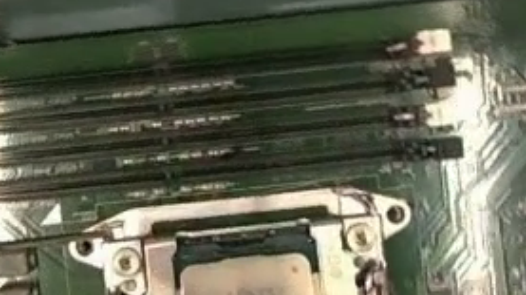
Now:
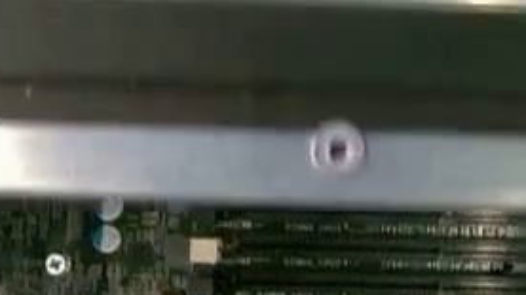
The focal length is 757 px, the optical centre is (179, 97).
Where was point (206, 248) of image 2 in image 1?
out of view
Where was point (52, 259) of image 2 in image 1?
out of view
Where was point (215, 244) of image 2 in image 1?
out of view
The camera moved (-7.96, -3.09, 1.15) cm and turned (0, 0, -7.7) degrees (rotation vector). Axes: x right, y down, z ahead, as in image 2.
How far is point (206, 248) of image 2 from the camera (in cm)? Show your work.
In image 1: out of view, so can't triangulate
Depth ≈ 19.8 cm
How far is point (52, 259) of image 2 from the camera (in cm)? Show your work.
In image 1: out of view, so can't triangulate
Depth ≈ 21.4 cm
